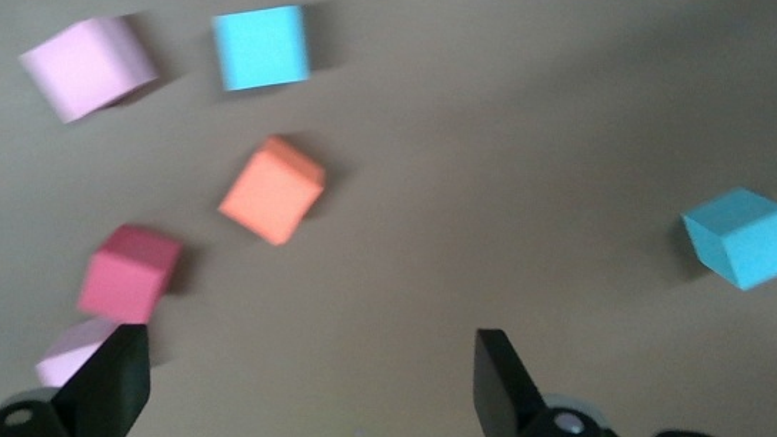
Q1. After turning the image a quarter turn counterclockwise, would the pink block at (x=93, y=63) sit above or below the light blue block at (x=262, y=47)?
A1. below

Q2. If the light blue block at (x=262, y=47) is towed to the right on screen, is it being pulled toward the pink block at (x=93, y=63)?
A2. no

Q3. Cropping away the lower part of the picture bit by bit, which of the light blue block at (x=262, y=47) or the orange block at (x=280, y=180) is the last to remain?
A3. the light blue block

Q4. Someone who gets it right says the orange block at (x=280, y=180) is on which side of the gripper in the camera view, right or left?
A4. left

